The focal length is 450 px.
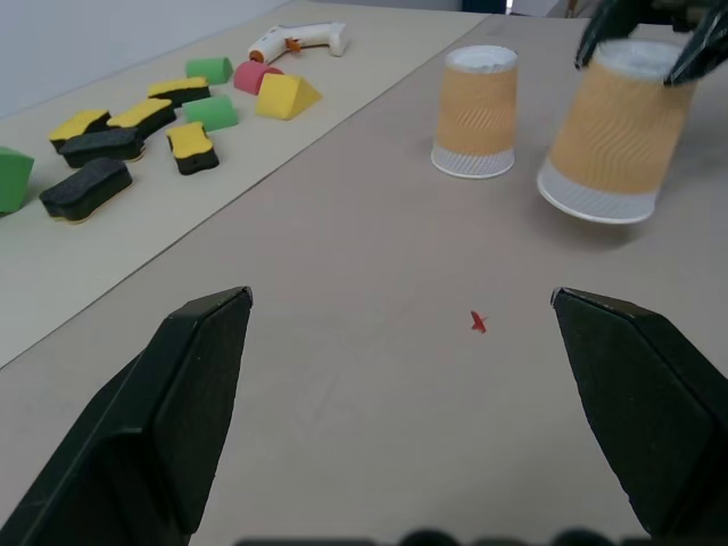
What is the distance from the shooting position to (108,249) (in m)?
0.321

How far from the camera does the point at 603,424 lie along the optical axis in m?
0.083

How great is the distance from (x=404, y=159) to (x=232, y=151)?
6.33 inches

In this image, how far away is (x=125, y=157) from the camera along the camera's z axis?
0.416 m

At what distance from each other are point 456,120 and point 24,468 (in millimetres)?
334

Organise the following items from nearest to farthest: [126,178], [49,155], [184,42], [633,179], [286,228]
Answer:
[633,179], [286,228], [126,178], [49,155], [184,42]

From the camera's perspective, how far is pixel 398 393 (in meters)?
0.221

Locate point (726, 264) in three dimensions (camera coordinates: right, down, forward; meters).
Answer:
(0.218, -0.005, 0.267)

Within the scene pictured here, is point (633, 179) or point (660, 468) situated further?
point (633, 179)

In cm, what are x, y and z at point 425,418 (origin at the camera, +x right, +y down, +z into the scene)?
(2.9, 6.8, 21.0)

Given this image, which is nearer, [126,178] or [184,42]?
[126,178]

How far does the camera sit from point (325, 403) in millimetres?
220

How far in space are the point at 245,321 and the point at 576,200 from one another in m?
0.246

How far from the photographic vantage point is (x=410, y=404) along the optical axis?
216mm

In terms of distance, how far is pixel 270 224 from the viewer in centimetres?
33.1

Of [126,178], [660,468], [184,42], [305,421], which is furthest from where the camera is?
[184,42]

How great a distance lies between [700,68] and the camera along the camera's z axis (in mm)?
223

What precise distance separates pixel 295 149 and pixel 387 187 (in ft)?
0.360

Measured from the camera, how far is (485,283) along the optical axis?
0.271 m

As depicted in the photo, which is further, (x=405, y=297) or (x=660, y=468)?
(x=405, y=297)

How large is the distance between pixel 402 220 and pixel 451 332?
10.7 cm

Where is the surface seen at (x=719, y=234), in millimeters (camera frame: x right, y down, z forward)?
(230, -24, 286)

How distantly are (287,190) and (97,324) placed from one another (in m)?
0.169
